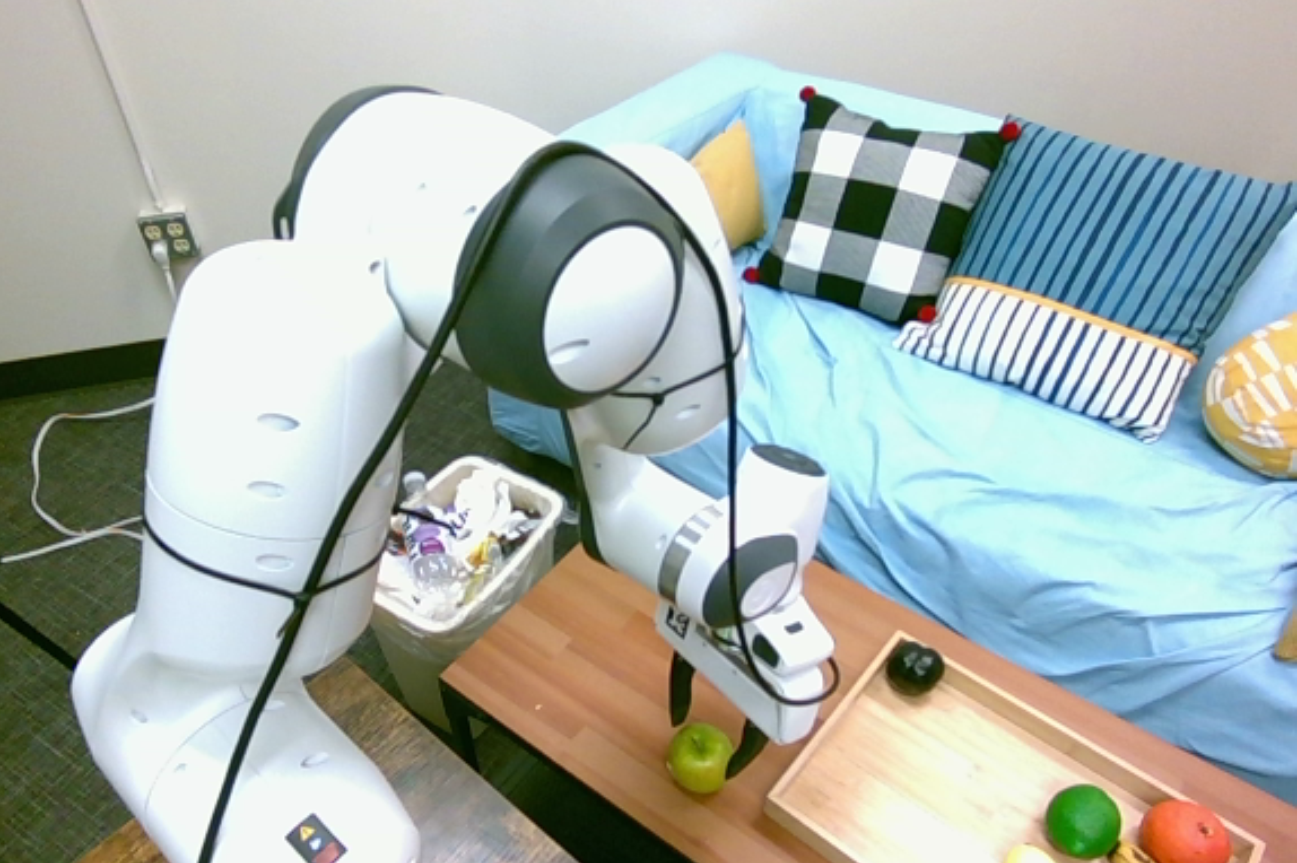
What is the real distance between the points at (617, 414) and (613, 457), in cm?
14.8
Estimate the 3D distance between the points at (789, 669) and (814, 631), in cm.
5.1
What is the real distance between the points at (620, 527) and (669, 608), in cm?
20.5
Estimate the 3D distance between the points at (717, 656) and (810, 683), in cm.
10.4
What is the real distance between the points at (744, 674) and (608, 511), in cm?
22.5
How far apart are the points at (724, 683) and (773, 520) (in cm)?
21.5
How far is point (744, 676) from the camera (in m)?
0.86
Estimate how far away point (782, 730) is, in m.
0.82
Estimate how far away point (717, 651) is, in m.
0.88
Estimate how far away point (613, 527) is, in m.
0.76
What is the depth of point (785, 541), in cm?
73.9
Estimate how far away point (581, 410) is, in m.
0.63
